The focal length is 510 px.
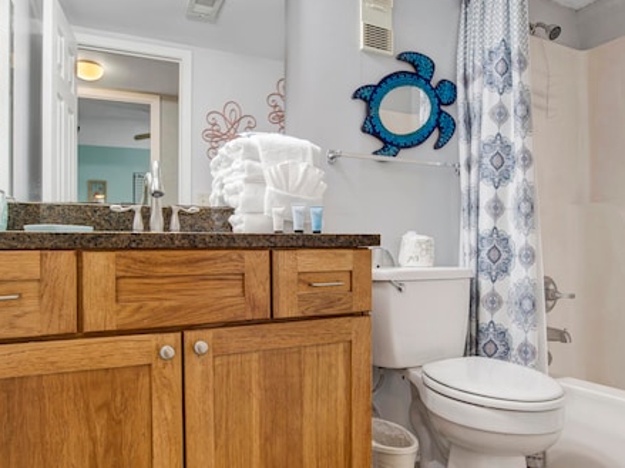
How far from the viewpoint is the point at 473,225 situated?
6.56 feet

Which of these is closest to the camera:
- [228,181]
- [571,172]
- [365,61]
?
[228,181]

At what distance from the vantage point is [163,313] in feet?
3.51

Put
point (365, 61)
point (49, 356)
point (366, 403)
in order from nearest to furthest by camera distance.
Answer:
point (49, 356), point (366, 403), point (365, 61)

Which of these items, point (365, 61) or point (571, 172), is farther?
point (571, 172)

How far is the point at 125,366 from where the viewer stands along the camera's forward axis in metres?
1.03

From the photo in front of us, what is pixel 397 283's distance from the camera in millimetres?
1671

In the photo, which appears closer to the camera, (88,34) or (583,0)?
(88,34)

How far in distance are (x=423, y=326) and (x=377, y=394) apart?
0.38 m

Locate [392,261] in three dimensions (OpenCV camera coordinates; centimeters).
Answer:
(32, 11, 200)

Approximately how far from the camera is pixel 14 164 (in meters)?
1.53

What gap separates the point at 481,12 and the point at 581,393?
5.08 feet

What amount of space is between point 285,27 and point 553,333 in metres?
1.71

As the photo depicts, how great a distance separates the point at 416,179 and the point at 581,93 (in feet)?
3.86

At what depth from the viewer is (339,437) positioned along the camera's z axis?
4.07 ft

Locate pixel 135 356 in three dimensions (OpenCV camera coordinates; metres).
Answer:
(-0.35, 0.25, 1.04)

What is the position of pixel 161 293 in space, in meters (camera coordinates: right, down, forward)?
(-0.31, 0.12, 1.07)

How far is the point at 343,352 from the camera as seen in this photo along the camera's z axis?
1.26 meters

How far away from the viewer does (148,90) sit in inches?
68.2

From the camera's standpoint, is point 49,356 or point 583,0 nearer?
point 49,356

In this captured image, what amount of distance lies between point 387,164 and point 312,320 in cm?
100

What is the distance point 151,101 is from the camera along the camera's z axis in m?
1.73

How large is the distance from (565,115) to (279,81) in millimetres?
1536
